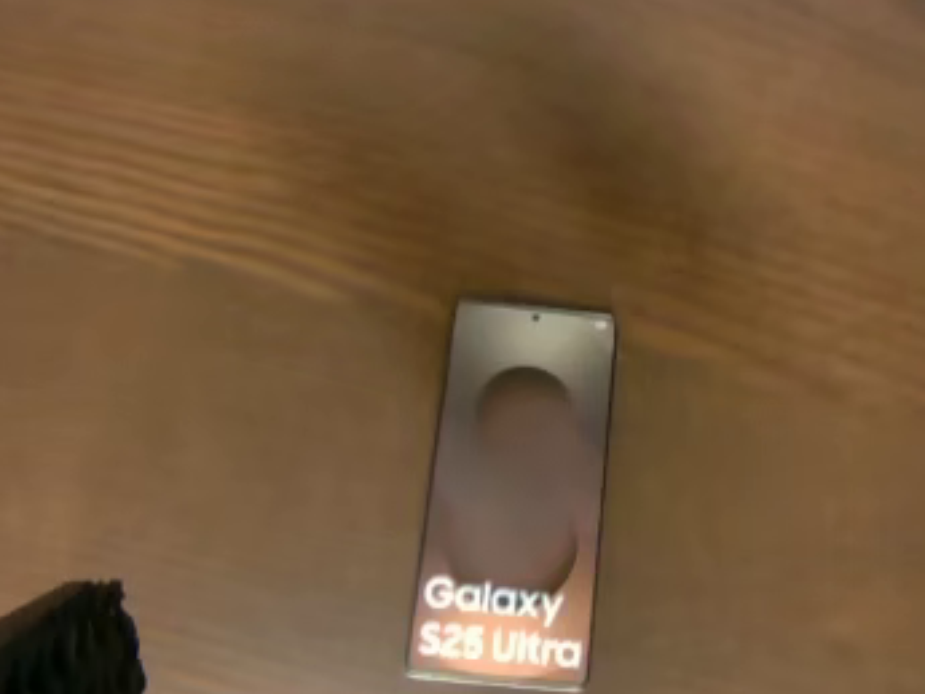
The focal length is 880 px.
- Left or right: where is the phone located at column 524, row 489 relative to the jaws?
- Left.
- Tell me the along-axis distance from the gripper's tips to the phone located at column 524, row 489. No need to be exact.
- ~241 millimetres.
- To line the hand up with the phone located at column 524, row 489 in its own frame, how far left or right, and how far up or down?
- Left 22 millimetres, then down 158 millimetres.
